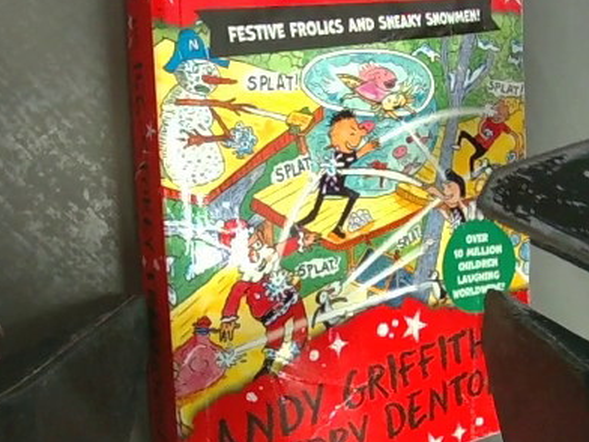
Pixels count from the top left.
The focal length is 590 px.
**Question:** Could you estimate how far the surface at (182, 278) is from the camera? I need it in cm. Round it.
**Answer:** Approximately 14 centimeters.

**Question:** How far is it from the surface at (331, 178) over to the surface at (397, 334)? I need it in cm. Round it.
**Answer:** Somewhere around 5 centimeters.

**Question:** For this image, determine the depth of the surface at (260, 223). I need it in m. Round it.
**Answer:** Depth: 0.15 meters.

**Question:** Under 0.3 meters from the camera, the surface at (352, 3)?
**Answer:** yes

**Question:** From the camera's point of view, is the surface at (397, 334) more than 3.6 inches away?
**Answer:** yes

